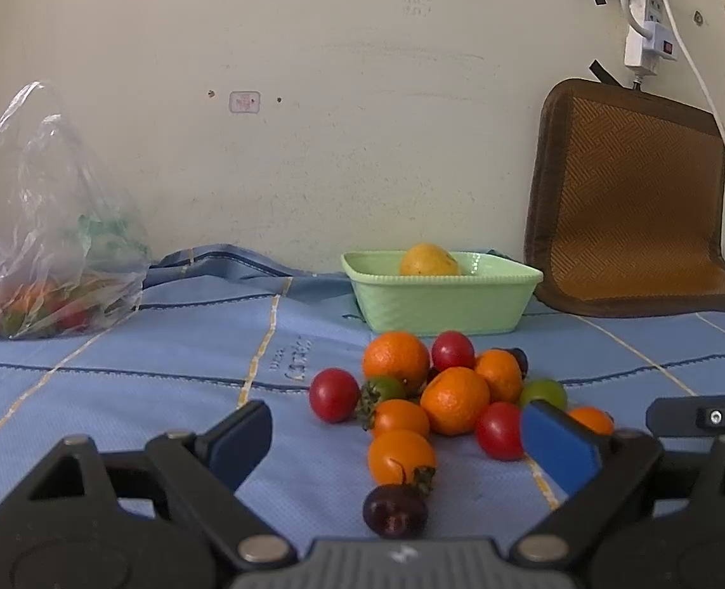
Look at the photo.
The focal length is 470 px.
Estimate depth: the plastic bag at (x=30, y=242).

34.9 centimeters

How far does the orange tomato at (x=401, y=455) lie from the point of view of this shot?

19.7 centimeters

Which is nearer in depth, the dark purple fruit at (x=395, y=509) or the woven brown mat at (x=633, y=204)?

The dark purple fruit

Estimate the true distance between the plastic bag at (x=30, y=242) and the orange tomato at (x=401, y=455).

37.1 centimeters

